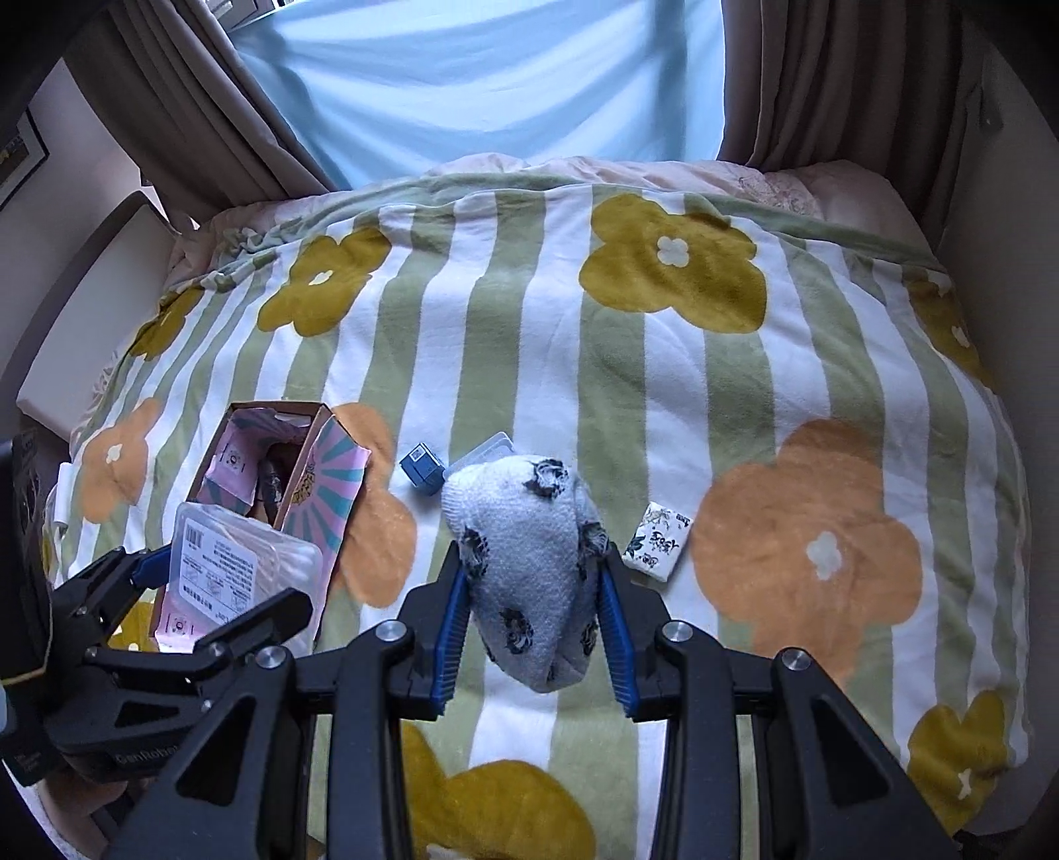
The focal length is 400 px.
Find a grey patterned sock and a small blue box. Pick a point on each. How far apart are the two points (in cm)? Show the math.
Grey patterned sock: at (523, 518), depth: about 9.7 cm
Small blue box: at (424, 470), depth: about 40.4 cm
Difference in the image plane: about 10.6 cm
Depth difference = 40.4 - 9.7 = 30.7 cm
Straight-line distance = sqrt(difference in the image plane^2 + depth difference^2) = sqrt(10.6^2 + 30.7^2) = 32.5 cm
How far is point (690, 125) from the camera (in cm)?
65.9
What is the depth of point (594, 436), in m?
0.410
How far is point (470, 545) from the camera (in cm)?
10.1
